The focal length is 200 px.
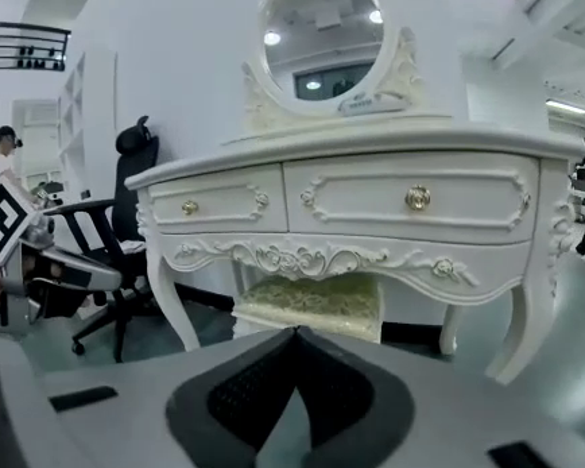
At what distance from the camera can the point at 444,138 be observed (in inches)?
7.85

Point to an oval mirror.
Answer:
[324,26]

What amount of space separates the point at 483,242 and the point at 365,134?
0.716 ft

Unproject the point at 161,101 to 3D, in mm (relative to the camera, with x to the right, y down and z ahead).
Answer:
(-703, -696, 868)

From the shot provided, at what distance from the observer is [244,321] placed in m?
0.476

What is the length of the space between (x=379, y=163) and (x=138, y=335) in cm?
133.2

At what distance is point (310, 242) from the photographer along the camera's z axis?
34.0 centimetres

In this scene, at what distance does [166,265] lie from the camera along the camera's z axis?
0.553m

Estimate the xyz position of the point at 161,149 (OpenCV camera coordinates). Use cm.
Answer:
(-71.2, -45.4, 95.3)

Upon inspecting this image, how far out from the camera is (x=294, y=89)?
0.635 meters

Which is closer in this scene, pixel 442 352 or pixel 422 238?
pixel 422 238

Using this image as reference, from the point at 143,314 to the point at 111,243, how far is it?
53.7 cm

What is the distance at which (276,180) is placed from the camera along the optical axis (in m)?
0.336

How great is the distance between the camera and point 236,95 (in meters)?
0.707

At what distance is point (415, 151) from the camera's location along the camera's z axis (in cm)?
22.7

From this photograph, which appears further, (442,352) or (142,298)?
(142,298)

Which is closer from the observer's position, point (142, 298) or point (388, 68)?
point (388, 68)

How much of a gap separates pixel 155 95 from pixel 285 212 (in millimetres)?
1156
